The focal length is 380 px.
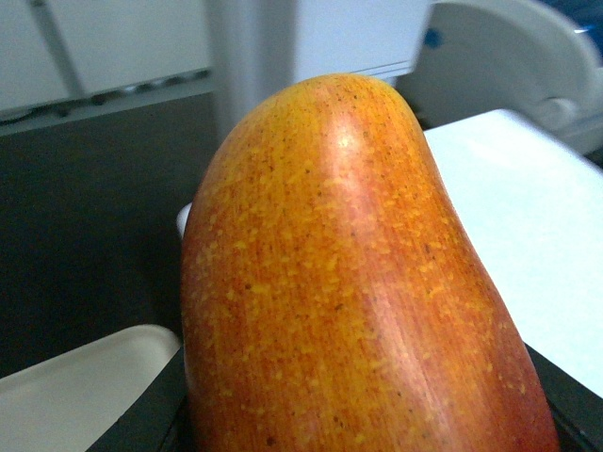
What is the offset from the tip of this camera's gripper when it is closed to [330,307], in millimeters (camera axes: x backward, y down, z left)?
(44, -12, 6)

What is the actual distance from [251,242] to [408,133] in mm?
37

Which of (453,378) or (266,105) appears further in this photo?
(266,105)

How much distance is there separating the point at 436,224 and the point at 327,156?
2.2cm

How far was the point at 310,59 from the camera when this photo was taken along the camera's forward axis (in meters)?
0.273

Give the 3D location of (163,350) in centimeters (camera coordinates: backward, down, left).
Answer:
(-30.1, 9.4, 11.8)

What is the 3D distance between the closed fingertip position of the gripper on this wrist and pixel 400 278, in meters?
0.045

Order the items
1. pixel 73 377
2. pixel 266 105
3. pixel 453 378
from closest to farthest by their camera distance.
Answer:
pixel 453 378 < pixel 266 105 < pixel 73 377

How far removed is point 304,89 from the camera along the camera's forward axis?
73mm

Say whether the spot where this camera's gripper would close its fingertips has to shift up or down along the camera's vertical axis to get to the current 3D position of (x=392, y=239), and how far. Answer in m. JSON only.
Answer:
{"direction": "up", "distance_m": 0.022}

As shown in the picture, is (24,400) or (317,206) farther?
(24,400)

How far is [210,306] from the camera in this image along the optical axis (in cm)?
6.2

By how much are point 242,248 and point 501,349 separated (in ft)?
0.145

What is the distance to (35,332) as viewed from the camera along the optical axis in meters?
0.337

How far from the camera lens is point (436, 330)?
2.25 inches

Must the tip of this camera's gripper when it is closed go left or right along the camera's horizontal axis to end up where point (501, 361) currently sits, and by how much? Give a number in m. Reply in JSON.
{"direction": "right", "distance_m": 0.021}

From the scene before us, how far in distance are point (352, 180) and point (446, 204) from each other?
2.0 centimetres

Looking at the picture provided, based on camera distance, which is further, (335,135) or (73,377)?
(73,377)

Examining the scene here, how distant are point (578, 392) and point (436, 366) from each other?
0.035m

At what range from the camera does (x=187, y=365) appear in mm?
66

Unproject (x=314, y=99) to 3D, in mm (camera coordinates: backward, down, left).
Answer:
(-70, -25, 0)

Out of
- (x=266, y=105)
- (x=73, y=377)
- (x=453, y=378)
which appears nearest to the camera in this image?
(x=453, y=378)

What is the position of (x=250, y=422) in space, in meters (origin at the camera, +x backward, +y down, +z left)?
(-0.057, 0.029, 0.009)

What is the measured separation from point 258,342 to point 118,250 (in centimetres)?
39.9

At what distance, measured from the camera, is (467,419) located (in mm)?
54

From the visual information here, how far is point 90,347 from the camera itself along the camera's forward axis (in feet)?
0.979

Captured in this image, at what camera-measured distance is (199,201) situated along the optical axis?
72 millimetres
